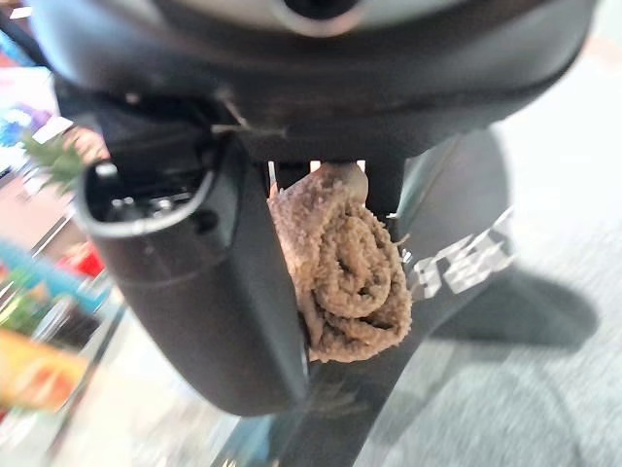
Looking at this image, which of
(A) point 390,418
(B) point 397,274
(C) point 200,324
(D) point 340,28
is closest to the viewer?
(D) point 340,28

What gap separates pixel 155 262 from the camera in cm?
5.6

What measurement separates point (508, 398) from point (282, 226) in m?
0.11

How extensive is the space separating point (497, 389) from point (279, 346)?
92 mm

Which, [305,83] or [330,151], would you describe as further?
[330,151]

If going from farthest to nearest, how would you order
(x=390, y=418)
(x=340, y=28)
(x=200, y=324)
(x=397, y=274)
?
(x=390, y=418), (x=397, y=274), (x=200, y=324), (x=340, y=28)

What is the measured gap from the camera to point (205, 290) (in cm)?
6.1

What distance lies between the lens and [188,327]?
0.07 meters

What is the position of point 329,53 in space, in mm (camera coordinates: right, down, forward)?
(3, -30, 46)

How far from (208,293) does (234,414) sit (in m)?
0.05

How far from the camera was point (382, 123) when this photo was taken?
0.06 metres

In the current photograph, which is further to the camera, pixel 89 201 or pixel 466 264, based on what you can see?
pixel 466 264

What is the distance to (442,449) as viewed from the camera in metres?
0.11

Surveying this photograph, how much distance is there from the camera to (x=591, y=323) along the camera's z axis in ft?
0.35

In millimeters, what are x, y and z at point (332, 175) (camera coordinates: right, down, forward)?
(8, -22, 96)

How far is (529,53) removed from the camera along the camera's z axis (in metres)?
0.05

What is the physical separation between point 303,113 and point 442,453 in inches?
5.22

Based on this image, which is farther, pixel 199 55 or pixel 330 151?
pixel 330 151

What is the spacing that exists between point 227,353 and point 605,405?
0.395 ft

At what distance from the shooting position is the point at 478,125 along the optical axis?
6.2 centimetres

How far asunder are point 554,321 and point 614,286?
0.94 inches

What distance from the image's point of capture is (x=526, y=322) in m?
0.12

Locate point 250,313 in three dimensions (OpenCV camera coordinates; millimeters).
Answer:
(-14, 17, 69)
